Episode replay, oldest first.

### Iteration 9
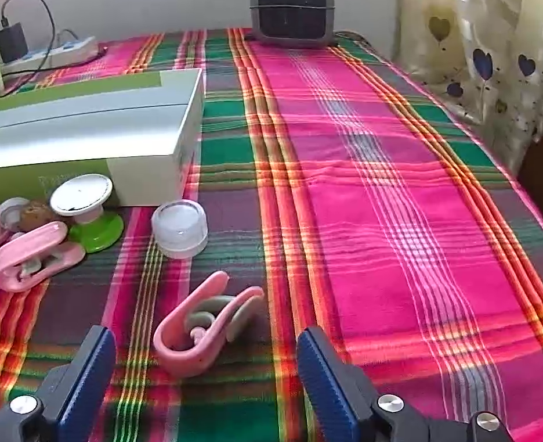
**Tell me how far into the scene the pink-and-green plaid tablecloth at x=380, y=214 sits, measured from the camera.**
20.7 cm


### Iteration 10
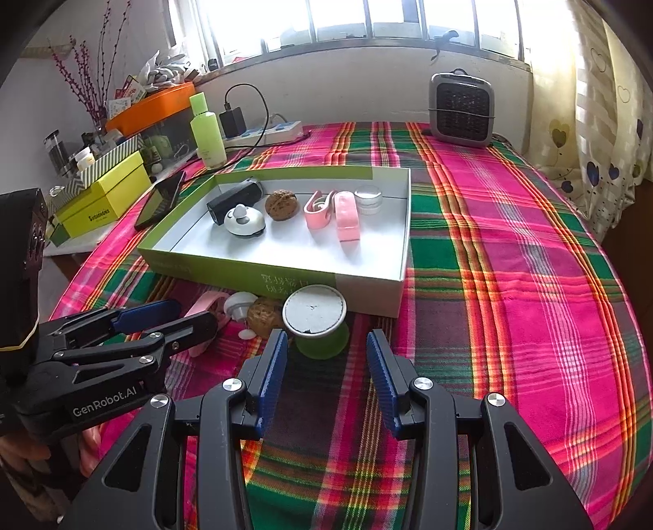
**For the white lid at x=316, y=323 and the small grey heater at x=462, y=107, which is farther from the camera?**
the small grey heater

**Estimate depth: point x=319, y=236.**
21.7 cm

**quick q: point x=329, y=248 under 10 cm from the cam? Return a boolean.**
false

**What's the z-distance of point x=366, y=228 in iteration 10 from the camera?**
21.6 cm


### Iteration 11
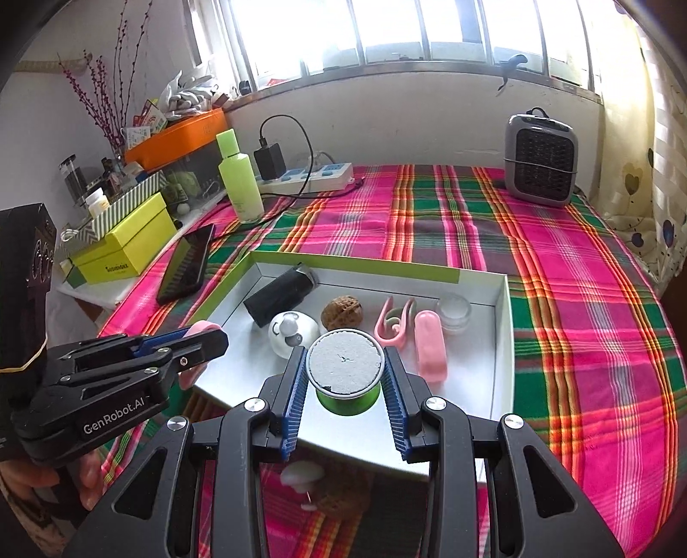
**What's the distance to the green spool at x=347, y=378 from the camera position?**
10.3 cm

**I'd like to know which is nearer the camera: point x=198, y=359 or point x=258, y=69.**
point x=198, y=359

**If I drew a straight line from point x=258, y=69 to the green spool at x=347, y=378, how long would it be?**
79.1 cm


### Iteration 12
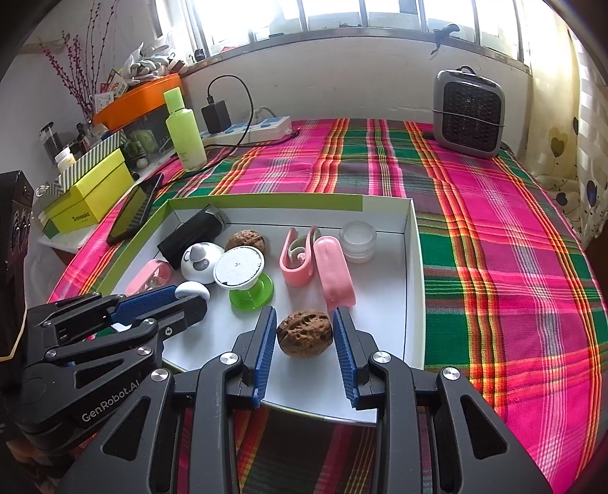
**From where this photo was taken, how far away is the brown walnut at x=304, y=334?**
11.4 cm

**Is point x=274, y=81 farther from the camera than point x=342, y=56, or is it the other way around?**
point x=274, y=81

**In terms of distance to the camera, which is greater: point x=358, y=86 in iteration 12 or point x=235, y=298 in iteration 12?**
point x=358, y=86 in iteration 12

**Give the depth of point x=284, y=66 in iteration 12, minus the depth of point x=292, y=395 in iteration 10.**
30.0 cm

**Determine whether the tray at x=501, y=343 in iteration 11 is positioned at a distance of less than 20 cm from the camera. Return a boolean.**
true

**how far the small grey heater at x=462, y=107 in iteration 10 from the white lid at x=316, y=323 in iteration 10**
41.9 cm

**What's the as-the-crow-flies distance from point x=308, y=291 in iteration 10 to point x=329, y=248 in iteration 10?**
7.3 cm

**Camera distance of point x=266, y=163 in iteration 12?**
31.1 cm

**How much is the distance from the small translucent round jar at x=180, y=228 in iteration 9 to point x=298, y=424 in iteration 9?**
10.4 cm

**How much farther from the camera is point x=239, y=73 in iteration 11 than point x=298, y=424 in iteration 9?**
37.2 cm

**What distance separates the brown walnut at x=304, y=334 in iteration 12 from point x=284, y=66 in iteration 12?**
58.9 cm

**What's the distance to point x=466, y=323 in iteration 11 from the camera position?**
17.7 cm

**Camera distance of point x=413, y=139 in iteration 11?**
50.2 cm

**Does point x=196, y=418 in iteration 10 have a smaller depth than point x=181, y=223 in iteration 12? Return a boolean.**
true

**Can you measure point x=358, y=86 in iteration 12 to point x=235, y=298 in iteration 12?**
53.3 cm

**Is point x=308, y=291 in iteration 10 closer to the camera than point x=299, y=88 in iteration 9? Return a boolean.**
true

